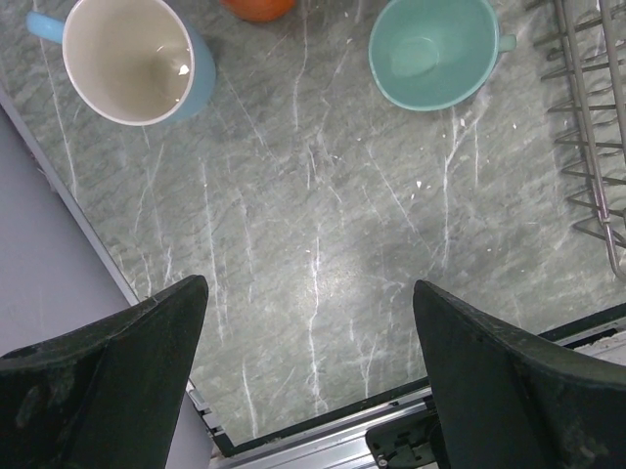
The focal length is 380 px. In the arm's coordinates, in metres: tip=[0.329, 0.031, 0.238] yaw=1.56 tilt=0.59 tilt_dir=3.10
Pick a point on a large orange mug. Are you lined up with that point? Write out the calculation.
Large orange mug: pixel (270, 14)
Where the gripper would land: (314, 190)
Offset right in the image: about -0.033 m
Offset up in the image: about 0.146 m
Image right, in the arm's axes = (cos(yaw), sin(yaw)) = (cos(1.56), sin(1.56)) = (0.011, 1.000)
Image up, in the arm's axes = (-sin(yaw), cos(yaw)) = (-1.000, 0.011)
Move = offset right * image right + offset up * image up = -0.033 * (0.011, 1.000) + 0.146 * (-1.000, 0.011) = (-0.146, -0.031) m
Goal = tip + move = (0.329, 0.031) + (-0.146, -0.031) = (0.183, 0.000) m
Length of the move = sqrt((-0.146)^2 + (-0.031)^2) = 0.149 m
Lined up (within 0.02 m)? 0.149 >= 0.02, so no
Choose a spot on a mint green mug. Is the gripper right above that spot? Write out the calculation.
Mint green mug: pixel (435, 49)
Where the gripper would land: (314, 190)
Offset right in the image: about 0.107 m
Offset up in the image: about 0.123 m
Image right, in the arm's axes = (cos(yaw), sin(yaw)) = (cos(1.56), sin(1.56)) = (0.011, 1.000)
Image up, in the arm's axes = (-sin(yaw), cos(yaw)) = (-1.000, 0.011)
Move = offset right * image right + offset up * image up = 0.107 * (0.011, 1.000) + 0.123 * (-1.000, 0.011) = (-0.122, 0.108) m
Goal = tip + move = (0.329, 0.031) + (-0.122, 0.108) = (0.207, 0.139) m
Length of the move = sqrt((-0.122)^2 + 0.108^2) = 0.163 m
Lined up (within 0.02 m)? 0.163 >= 0.02, so no
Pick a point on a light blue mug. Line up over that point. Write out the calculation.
Light blue mug: pixel (140, 65)
Where the gripper would land: (314, 190)
Offset right in the image: about -0.148 m
Offset up in the image: about 0.111 m
Image right, in the arm's axes = (cos(yaw), sin(yaw)) = (cos(1.56), sin(1.56)) = (0.011, 1.000)
Image up, in the arm's axes = (-sin(yaw), cos(yaw)) = (-1.000, 0.011)
Move = offset right * image right + offset up * image up = -0.148 * (0.011, 1.000) + 0.111 * (-1.000, 0.011) = (-0.113, -0.147) m
Goal = tip + move = (0.329, 0.031) + (-0.113, -0.147) = (0.216, -0.116) m
Length of the move = sqrt((-0.113)^2 + (-0.147)^2) = 0.185 m
Lined up before the move (within 0.02 m)? 0.185 >= 0.02, so no
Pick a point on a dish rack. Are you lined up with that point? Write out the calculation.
Dish rack: pixel (603, 163)
Where the gripper would land: (314, 190)
Offset right in the image: about 0.276 m
Offset up in the image: about 0.023 m
Image right, in the arm's axes = (cos(yaw), sin(yaw)) = (cos(1.56), sin(1.56)) = (0.011, 1.000)
Image up, in the arm's axes = (-sin(yaw), cos(yaw)) = (-1.000, 0.011)
Move = offset right * image right + offset up * image up = 0.276 * (0.011, 1.000) + 0.023 * (-1.000, 0.011) = (-0.020, 0.276) m
Goal = tip + move = (0.329, 0.031) + (-0.020, 0.276) = (0.309, 0.307) m
Length of the move = sqrt((-0.020)^2 + 0.276^2) = 0.277 m
Lined up (within 0.02 m)? 0.277 >= 0.02, so no
